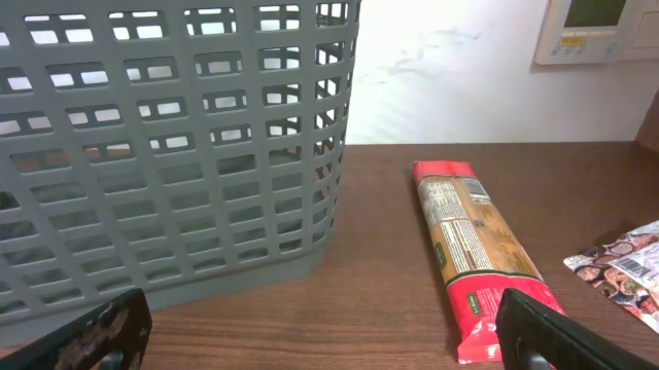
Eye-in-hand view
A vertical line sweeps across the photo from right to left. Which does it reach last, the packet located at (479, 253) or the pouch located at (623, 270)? The packet
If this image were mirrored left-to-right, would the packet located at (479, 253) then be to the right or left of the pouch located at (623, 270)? Right
